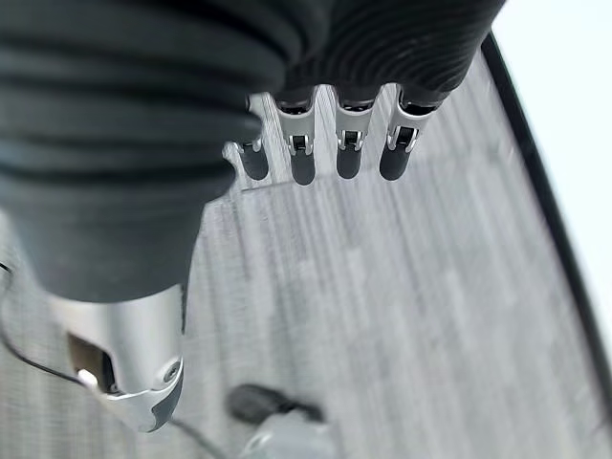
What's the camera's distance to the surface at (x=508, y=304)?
~25.2 inches.
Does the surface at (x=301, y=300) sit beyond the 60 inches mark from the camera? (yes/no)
No.
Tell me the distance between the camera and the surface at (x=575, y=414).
~23.6 inches.
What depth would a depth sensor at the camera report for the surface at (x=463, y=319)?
~24.7 inches.
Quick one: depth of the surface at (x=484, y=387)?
~23.7 inches.
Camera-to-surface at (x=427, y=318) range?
~24.5 inches.
